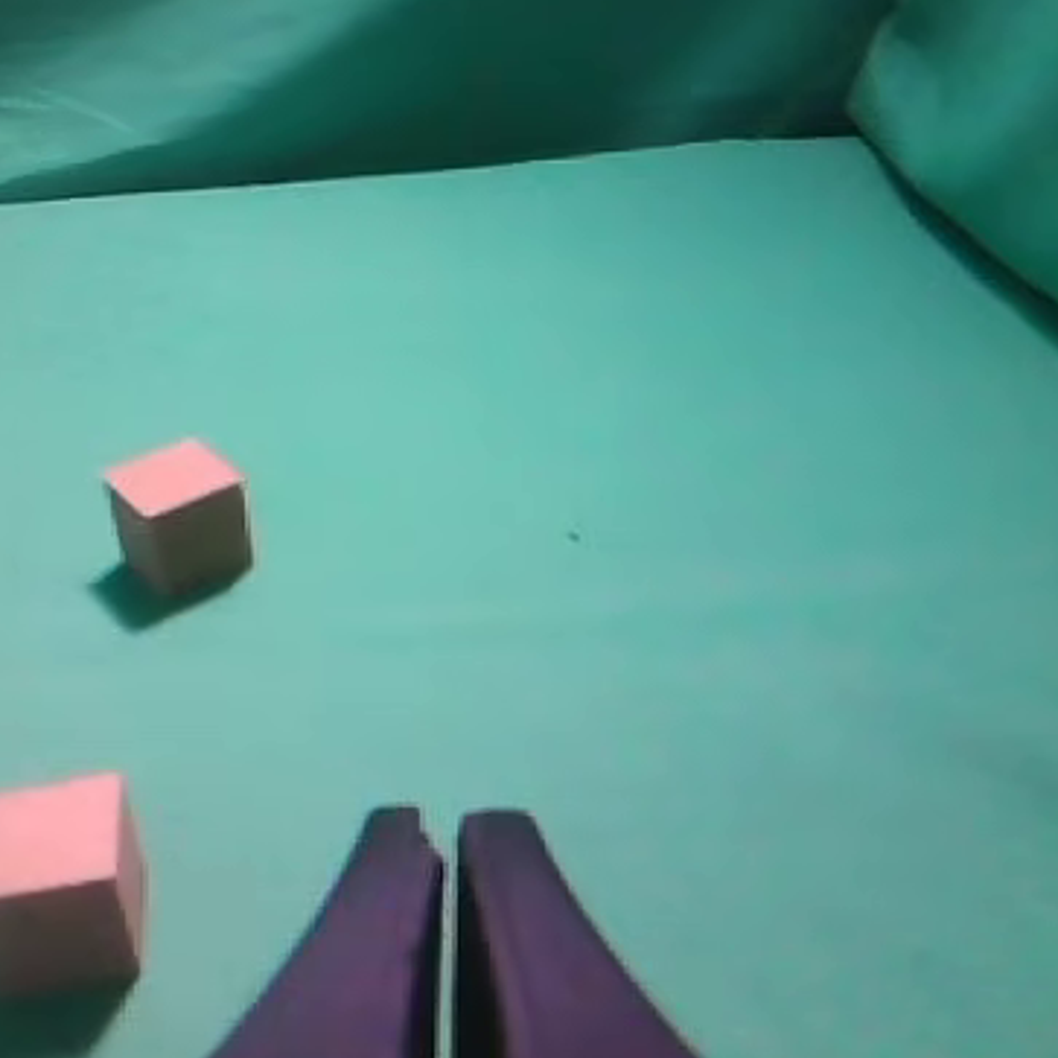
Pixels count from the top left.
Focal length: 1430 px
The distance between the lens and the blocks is 39.9 cm.
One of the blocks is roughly 3.8 cm across.
